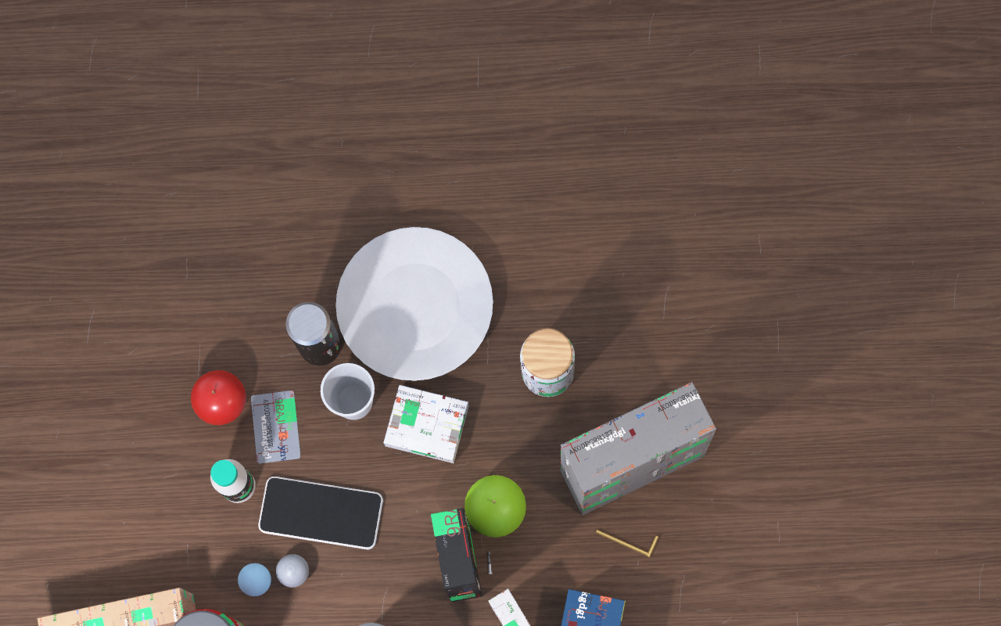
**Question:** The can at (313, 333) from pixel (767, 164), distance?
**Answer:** Roughly 0.62 meters

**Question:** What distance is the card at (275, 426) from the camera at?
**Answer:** Roughly 2.57 meters

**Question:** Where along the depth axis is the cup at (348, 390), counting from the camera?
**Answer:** Roughly 2.57 meters

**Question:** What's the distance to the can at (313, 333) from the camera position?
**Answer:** Roughly 2.46 meters

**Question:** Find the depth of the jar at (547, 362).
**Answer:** Roughly 2.46 meters

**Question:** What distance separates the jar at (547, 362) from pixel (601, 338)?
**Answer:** Roughly 0.15 meters

